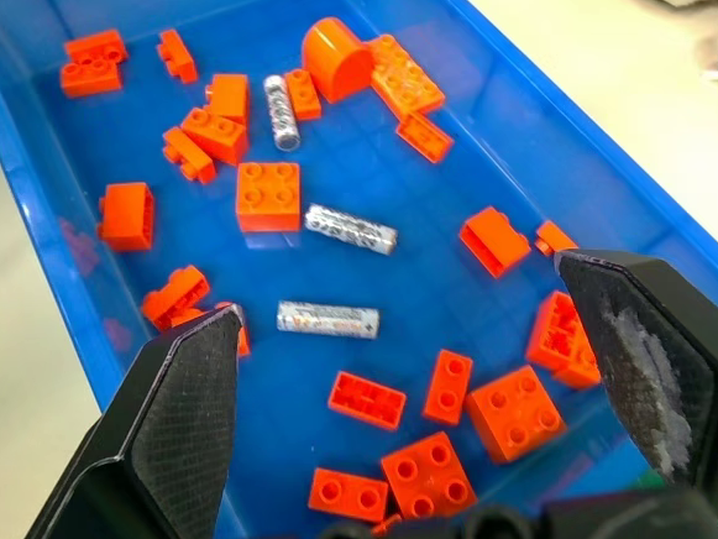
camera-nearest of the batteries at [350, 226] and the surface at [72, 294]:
The surface at [72, 294].
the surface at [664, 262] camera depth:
8 cm.
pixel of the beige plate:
No beige plate in view.
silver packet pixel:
Silver packet not visible.
